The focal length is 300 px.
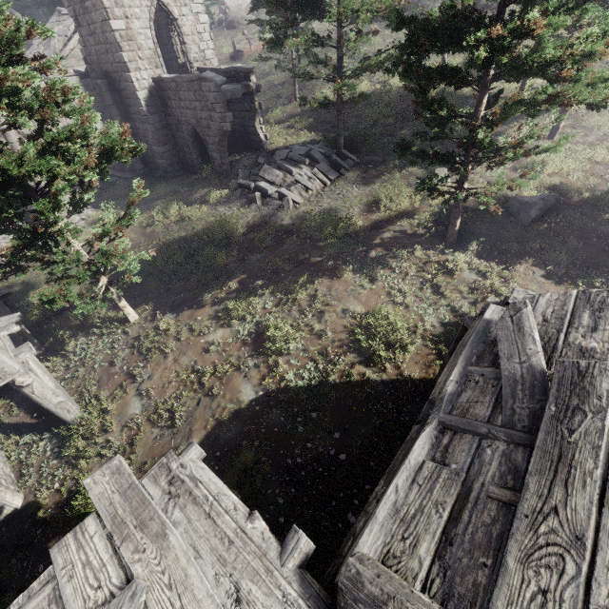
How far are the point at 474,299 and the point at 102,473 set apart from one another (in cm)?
987

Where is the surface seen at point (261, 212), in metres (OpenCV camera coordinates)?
(-2.10, -4.46, 14.79)

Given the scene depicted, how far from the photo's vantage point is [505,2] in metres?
7.05

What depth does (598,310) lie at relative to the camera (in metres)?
3.90

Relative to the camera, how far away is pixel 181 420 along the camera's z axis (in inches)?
328

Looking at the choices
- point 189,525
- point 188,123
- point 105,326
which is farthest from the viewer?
point 188,123

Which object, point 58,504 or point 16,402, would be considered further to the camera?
point 16,402

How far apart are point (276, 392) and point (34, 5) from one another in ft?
202

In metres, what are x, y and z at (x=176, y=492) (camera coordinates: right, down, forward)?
(-1.52, 2.23, 3.62)

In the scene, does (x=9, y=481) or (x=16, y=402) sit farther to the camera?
(x=16, y=402)

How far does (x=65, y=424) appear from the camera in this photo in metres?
9.23

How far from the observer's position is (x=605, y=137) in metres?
15.2

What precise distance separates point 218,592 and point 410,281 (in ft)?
30.4

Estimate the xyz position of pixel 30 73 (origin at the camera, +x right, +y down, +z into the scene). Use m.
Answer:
(-5.43, -4.58, 6.04)

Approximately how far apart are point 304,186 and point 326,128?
7608 mm

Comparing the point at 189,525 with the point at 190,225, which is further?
the point at 190,225

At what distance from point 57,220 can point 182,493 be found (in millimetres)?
7288

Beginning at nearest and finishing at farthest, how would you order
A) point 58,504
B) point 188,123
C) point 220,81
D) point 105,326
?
point 58,504
point 105,326
point 220,81
point 188,123

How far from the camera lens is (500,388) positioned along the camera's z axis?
143 inches

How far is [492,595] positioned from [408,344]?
256 inches

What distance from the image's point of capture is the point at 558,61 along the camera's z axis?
21.1 feet

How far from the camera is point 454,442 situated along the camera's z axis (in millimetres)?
3340

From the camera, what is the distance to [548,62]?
21.7 feet
